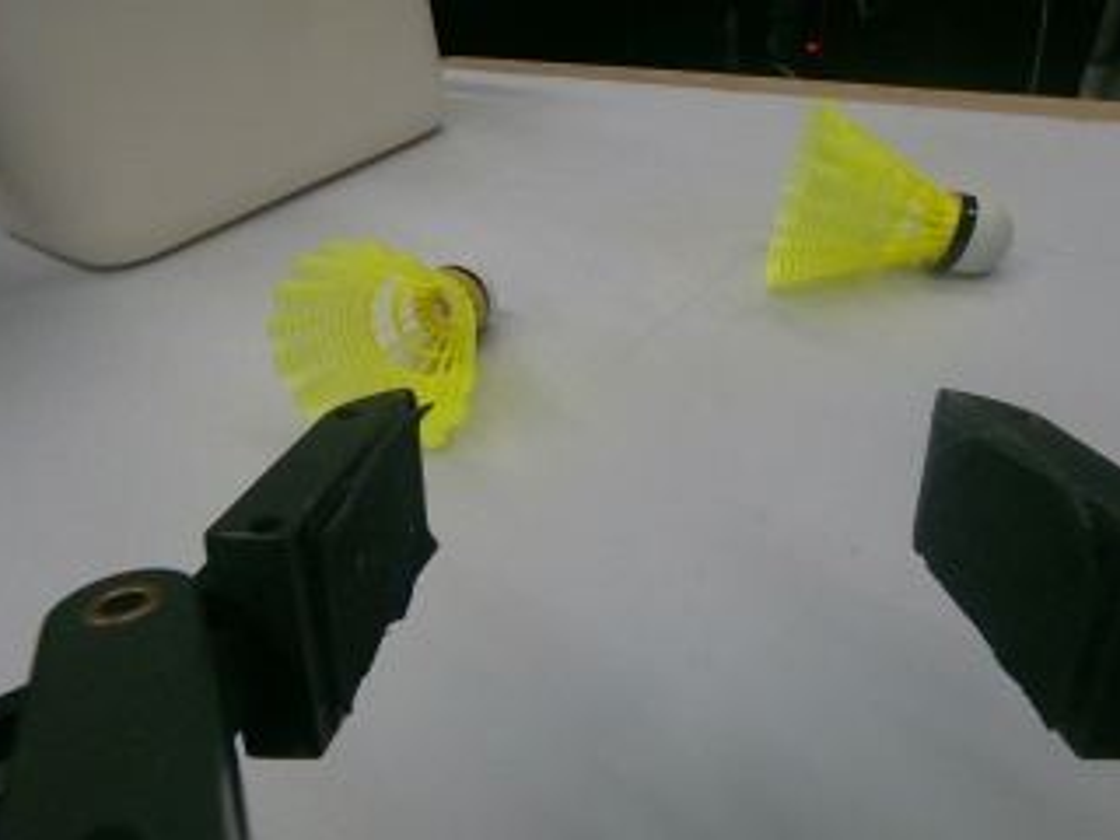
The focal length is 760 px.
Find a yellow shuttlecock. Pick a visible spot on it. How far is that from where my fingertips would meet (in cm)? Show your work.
Where the fingertips would meet: pixel (671, 464), depth ≈ 11.2 cm
Yellow shuttlecock: pixel (379, 316), depth ≈ 24.4 cm
Ahead = object depth − fingertip depth = 24.4 − 11.2 = 13.2 cm
Right of the fingertips ≈ -8.3 cm
Down from the fingertips ≈ -4.0 cm
Distance = √(ahead² + right² + down²) = √(13.2² + (-8.3)² + (-4.0)²) = 16.1 cm
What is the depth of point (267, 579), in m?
0.067
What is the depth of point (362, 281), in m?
0.231
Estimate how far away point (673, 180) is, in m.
0.375
